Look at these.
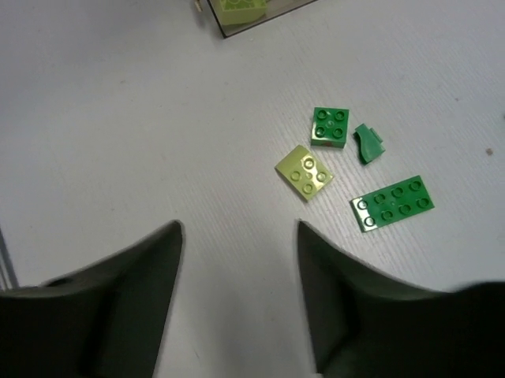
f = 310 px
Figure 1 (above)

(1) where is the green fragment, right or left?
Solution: right
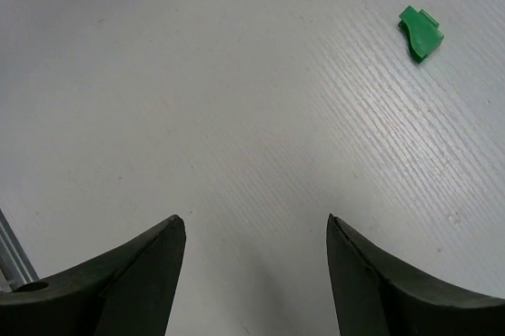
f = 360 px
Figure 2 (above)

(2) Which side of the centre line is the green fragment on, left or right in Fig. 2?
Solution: right
